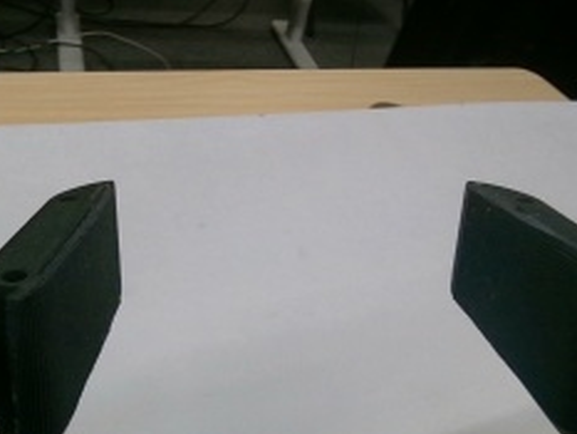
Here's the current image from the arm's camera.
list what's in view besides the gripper white sheet, wood-look tabletop, cables, light-coloured metal legs
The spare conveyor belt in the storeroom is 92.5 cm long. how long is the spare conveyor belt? The spare conveyor belt is 92.5 cm long.
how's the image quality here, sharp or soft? It's a bit soft and grainy, with a dim background.
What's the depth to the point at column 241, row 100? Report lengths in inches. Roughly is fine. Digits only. 19
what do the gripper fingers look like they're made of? dark plastic, maybe 3D printed
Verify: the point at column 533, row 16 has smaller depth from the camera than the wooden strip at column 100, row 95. no
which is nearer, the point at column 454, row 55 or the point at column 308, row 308 point at column 308, row 308
